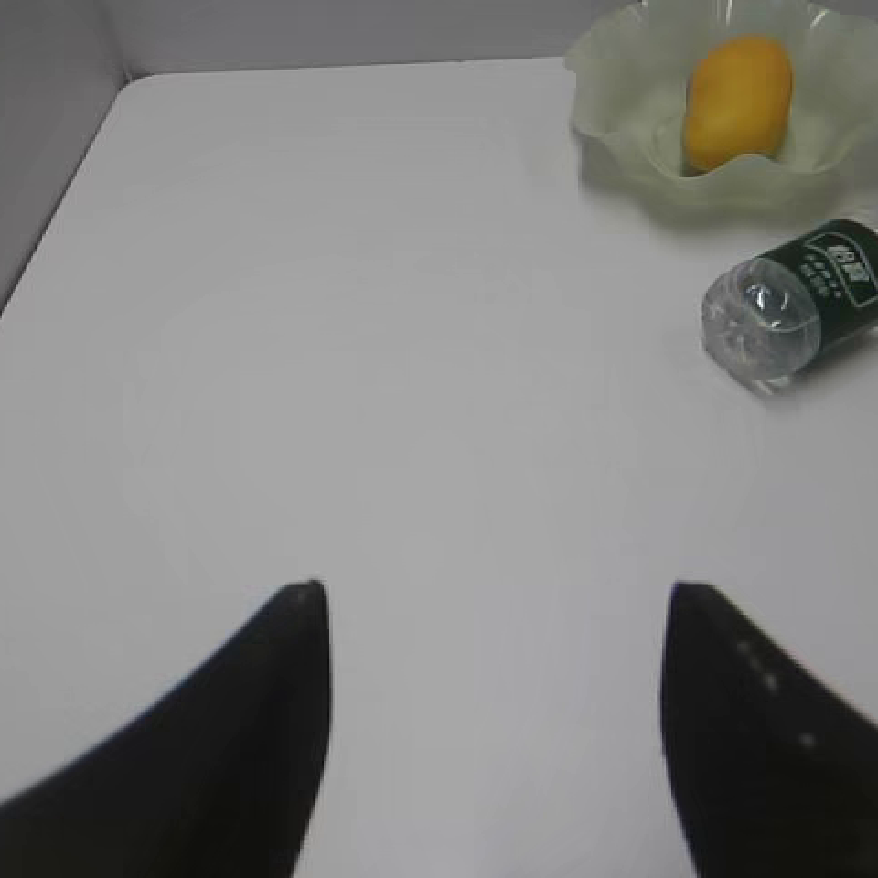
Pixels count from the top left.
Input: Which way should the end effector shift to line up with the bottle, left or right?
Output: With the gripper as reference, the bottle sits to the right.
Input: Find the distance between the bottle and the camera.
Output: The bottle is at a depth of 0.425 m.
